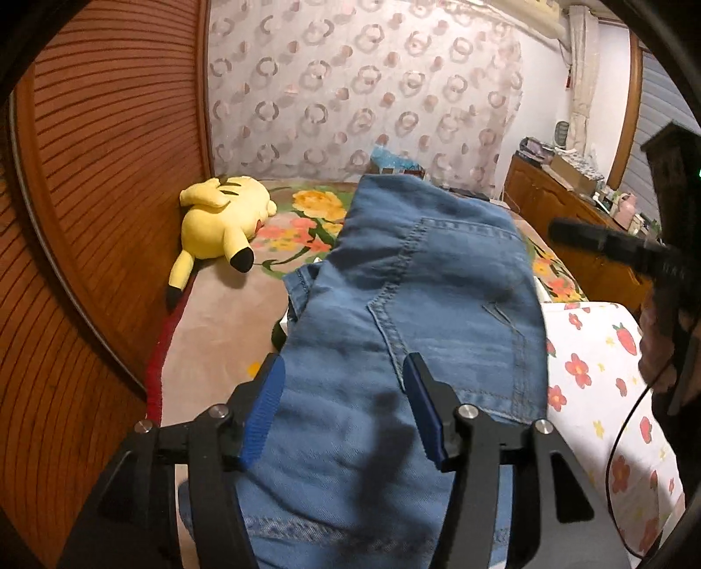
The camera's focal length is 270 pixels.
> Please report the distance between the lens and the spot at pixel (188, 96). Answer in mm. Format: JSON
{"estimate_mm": 568}
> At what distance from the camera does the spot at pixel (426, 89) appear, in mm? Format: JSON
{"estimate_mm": 1415}
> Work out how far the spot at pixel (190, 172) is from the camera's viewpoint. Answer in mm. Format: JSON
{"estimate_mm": 706}
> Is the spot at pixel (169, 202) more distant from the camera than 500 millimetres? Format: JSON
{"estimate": true}
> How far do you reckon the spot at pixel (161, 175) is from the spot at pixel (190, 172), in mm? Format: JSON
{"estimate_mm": 185}
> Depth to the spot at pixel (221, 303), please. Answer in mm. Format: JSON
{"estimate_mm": 571}
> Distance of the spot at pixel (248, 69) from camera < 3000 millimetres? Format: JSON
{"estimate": true}
